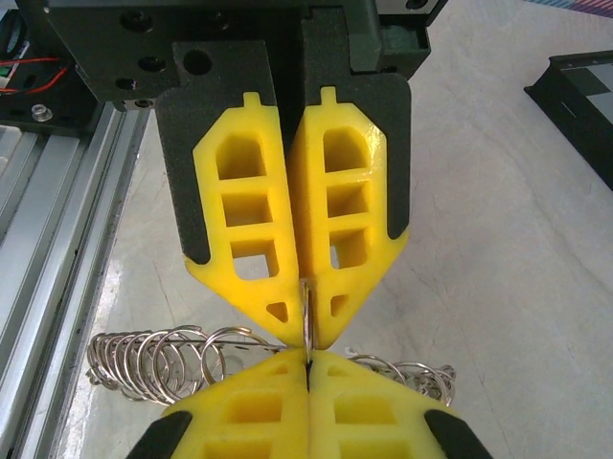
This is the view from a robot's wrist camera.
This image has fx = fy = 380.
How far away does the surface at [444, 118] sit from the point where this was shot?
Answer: 0.383 metres
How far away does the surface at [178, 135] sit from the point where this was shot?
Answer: 0.080 metres
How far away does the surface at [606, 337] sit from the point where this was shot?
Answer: 0.287 metres
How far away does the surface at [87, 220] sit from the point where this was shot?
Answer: 0.264 metres
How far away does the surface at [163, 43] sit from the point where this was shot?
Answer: 0.087 metres
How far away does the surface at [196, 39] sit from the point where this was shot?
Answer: 0.087 metres
